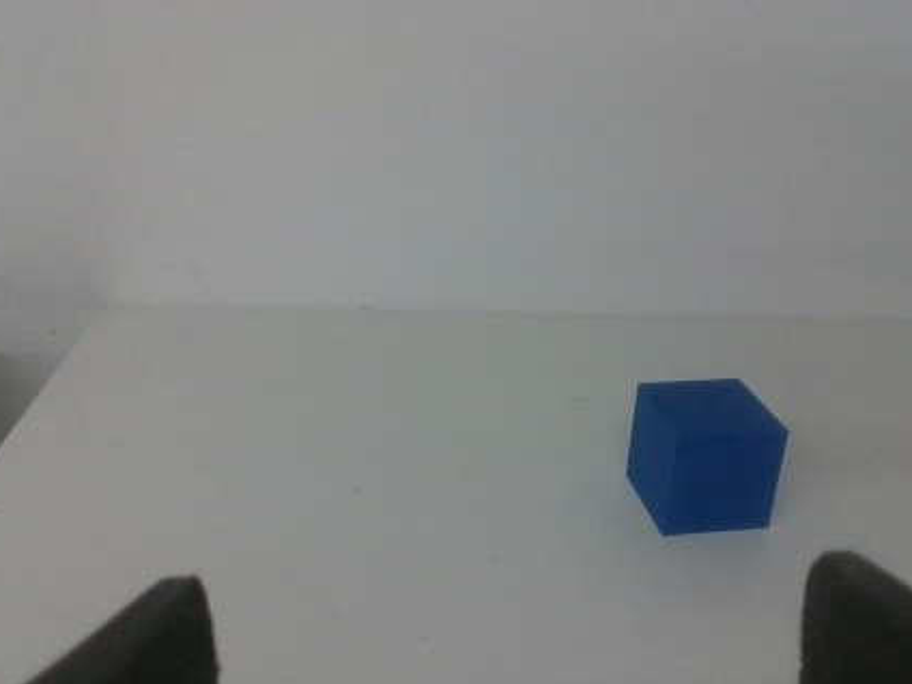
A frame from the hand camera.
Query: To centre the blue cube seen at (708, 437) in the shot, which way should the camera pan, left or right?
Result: right
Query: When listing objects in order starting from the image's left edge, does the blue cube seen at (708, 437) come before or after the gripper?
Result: after
